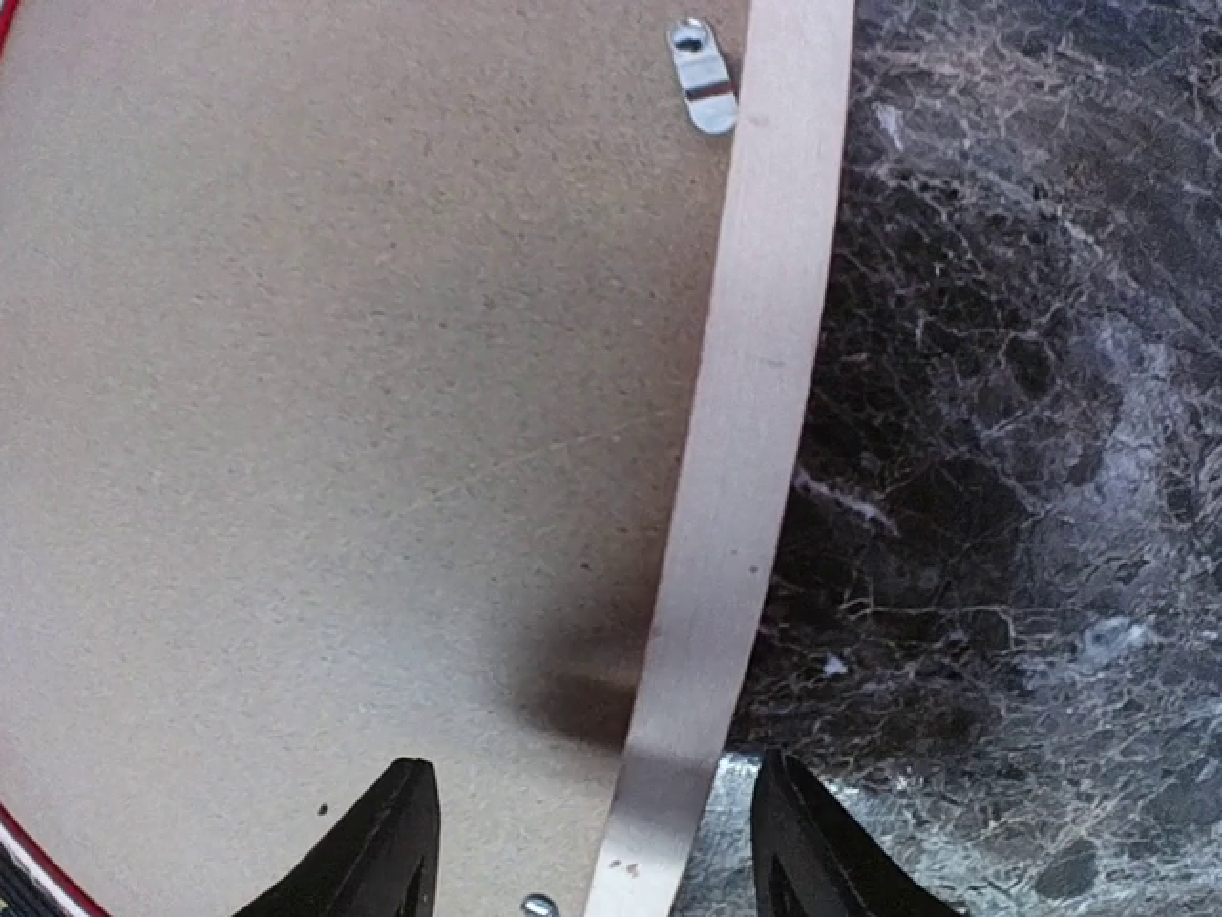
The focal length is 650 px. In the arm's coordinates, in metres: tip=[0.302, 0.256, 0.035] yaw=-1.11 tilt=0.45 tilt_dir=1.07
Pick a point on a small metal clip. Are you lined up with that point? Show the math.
Small metal clip: at (701, 71)
Where the gripper would land: (620, 744)
Error right in the image ~ 0.015 m
Error up in the image ~ 0.115 m
Image right, in the arm's axes = (cos(yaw), sin(yaw)) = (cos(-1.11), sin(-1.11)) = (0.445, -0.896)
Image up, in the arm's axes = (-sin(yaw), cos(yaw)) = (0.896, 0.445)
Move = error right * image right + error up * image up = 0.015 * (0.445, -0.896) + 0.115 * (0.896, 0.445) = (0.110, 0.038) m
Target = tip + move = (0.302, 0.256) + (0.110, 0.038) = (0.412, 0.294) m
Distance to move = sqrt(0.110**2 + 0.038**2) = 0.116 m
Lined up (within 0.02 m)? 0.116 >= 0.02, so no
